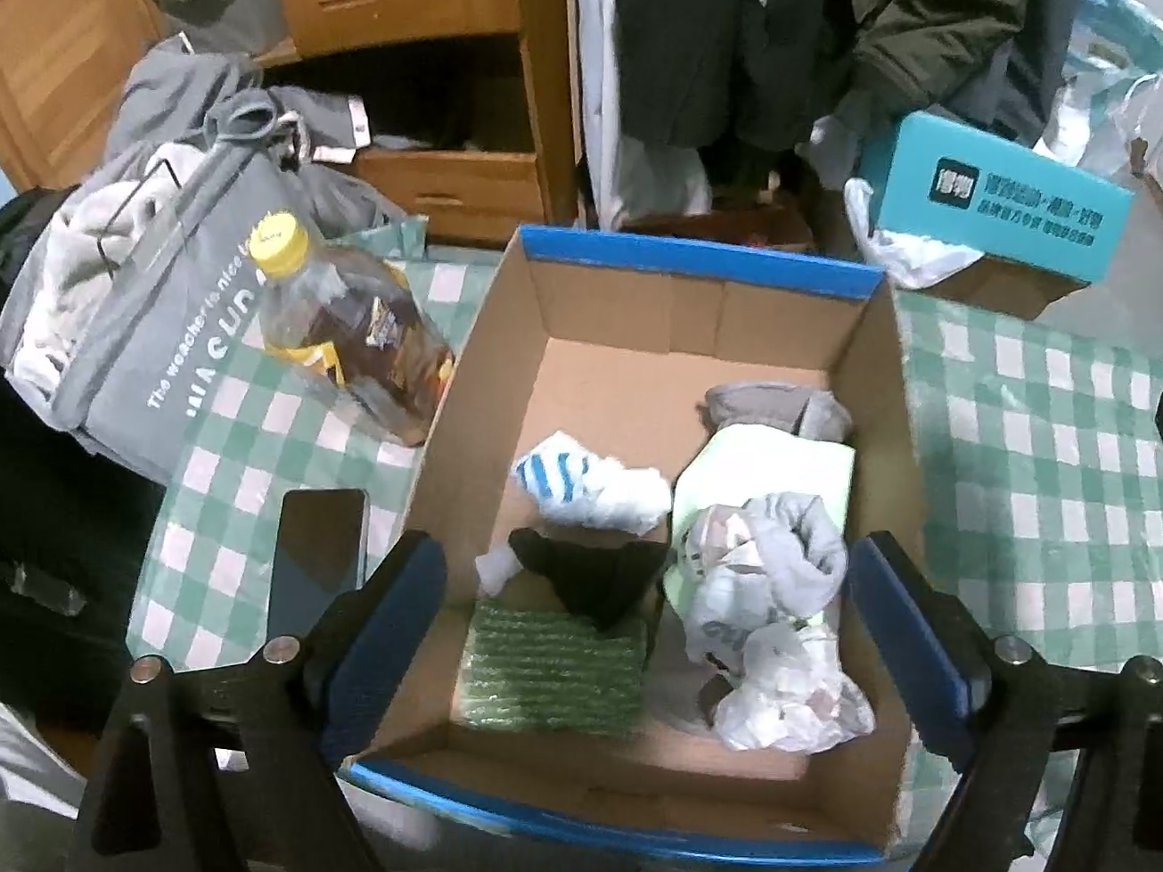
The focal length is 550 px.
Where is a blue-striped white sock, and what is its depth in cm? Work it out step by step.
Position in the image: (587, 487)
Opposite edges: (515, 462), (663, 520)
Size in the image = √((663 - 515)² + (520 - 462)²) = 159 px
Real size ≈ 9.2 cm
Distance from the camera = focal length · real size / size in the image = 550 · 9.2 / 159 = 31.8 cm
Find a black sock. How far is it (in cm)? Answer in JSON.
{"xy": [596, 571], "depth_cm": 28.0}
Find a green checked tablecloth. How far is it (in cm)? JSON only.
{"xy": [1077, 496], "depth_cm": 33.6}
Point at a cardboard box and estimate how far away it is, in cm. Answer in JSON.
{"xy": [694, 264], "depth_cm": 31.5}
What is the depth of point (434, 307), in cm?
41.7
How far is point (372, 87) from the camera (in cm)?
80.6
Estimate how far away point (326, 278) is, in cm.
24.0
